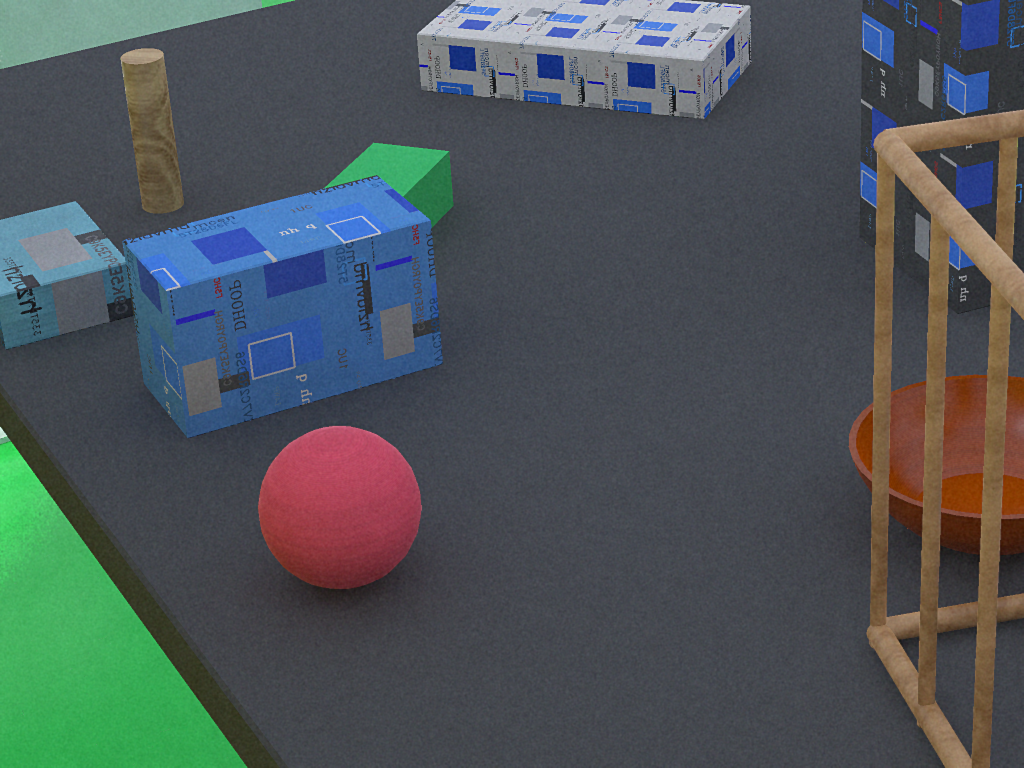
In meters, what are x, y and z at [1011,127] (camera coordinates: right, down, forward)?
(0.174, -0.089, 0.842)

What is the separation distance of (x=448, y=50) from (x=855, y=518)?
1.736ft

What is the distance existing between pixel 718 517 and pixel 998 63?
0.863ft

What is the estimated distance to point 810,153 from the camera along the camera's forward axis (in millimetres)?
1354

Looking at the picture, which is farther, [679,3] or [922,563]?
[679,3]

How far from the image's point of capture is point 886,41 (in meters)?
1.18

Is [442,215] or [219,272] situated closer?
[219,272]

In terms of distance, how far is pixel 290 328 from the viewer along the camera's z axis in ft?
3.66

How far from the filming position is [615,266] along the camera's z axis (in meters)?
1.25

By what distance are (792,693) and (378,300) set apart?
1.028 ft

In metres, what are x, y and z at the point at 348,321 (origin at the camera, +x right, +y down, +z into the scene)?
(-0.076, -0.029, 1.128)

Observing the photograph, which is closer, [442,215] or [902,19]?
[902,19]

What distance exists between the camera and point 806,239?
1.26 m

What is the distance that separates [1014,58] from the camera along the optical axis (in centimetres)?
112.2

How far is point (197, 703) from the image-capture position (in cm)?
205.1

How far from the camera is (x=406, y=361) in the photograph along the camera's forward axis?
1.15m

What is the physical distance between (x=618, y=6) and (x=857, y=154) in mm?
203
